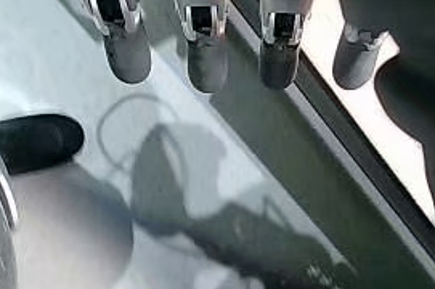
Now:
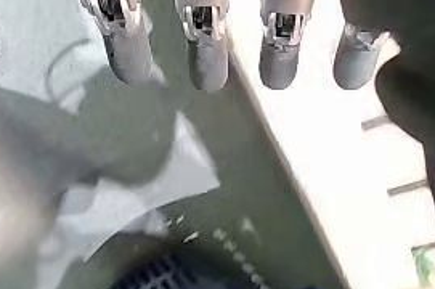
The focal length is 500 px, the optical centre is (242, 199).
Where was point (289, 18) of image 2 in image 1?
on the gripper
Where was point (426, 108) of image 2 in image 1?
on the gripper
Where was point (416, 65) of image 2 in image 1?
on the gripper
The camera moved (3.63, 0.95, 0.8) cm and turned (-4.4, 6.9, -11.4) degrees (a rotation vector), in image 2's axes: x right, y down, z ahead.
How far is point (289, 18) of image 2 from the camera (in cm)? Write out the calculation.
Match in image 1: it moves with the camera, so can't triangulate
Estimated depth ≈ 15.5 cm
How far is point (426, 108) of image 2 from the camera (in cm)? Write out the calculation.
Match in image 1: it moves with the camera, so can't triangulate
Estimated depth ≈ 6.7 cm
